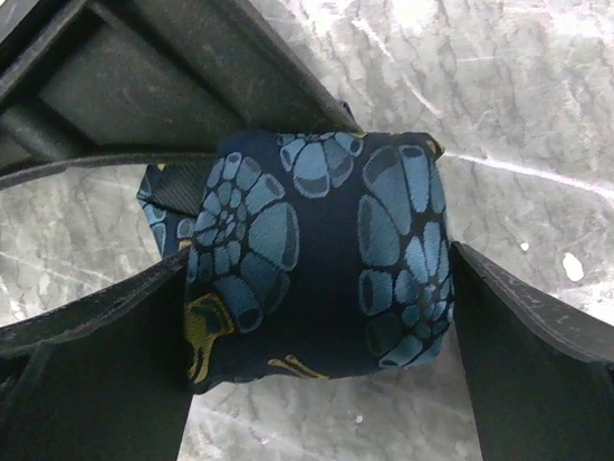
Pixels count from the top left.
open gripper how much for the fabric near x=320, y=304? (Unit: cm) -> About 6.1 centimetres.
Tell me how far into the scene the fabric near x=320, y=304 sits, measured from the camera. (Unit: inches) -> It's roughly 4.2 inches from the lens.
